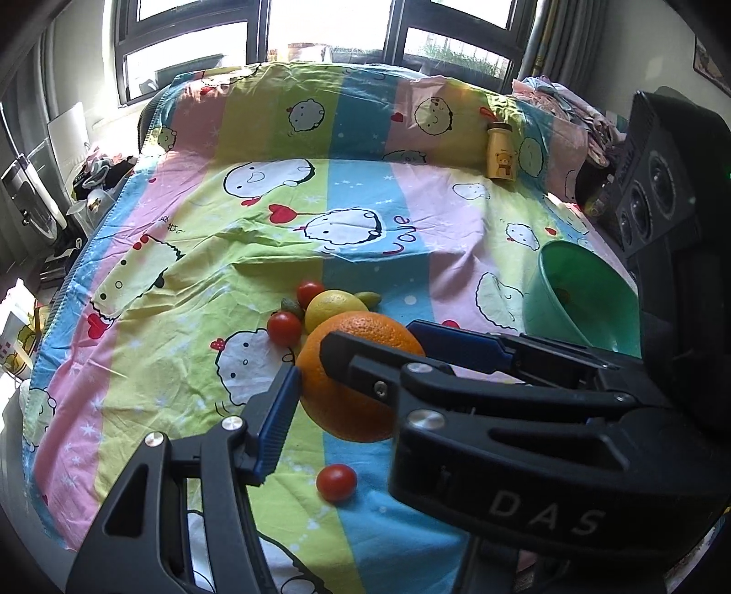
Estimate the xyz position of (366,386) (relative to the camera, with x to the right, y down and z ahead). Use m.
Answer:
(0.000, 0.026, 0.082)

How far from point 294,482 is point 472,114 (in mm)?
726

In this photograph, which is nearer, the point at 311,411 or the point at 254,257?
the point at 311,411

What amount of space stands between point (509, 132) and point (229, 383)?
0.690m

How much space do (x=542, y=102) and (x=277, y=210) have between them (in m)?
0.800

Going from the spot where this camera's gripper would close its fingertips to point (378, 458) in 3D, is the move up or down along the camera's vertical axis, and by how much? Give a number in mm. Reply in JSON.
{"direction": "down", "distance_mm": 90}

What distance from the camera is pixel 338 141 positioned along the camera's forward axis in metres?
0.531

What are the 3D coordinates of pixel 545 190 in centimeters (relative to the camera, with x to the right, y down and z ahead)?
(49.1, -29.8, 61.6)

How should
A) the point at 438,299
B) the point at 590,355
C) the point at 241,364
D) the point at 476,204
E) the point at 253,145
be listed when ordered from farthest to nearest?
the point at 253,145 → the point at 476,204 → the point at 438,299 → the point at 241,364 → the point at 590,355

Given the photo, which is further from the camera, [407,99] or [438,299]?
[407,99]

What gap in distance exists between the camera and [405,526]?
14.5 centimetres

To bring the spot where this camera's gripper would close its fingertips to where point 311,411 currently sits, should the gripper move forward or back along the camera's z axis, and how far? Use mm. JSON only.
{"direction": "back", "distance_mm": 18}

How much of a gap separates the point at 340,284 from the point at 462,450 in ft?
0.868

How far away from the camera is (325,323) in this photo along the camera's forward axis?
0.129 m

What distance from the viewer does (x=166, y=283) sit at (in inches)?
10.41

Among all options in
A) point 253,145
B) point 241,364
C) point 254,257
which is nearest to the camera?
point 241,364

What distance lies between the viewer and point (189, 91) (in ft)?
1.310

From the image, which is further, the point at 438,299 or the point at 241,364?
the point at 438,299

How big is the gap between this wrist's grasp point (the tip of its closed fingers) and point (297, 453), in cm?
11.9

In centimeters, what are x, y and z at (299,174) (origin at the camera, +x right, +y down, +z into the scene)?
(-11.6, -21.4, 44.1)

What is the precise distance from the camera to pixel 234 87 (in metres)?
0.423

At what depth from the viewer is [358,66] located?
498 millimetres

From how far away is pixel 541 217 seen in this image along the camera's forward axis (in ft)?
1.584

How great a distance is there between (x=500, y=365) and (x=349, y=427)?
73 millimetres

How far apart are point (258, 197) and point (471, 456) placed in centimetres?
44.3

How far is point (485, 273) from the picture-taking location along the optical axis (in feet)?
0.992

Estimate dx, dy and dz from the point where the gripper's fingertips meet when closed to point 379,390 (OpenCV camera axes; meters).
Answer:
(0.004, -0.008, -0.052)
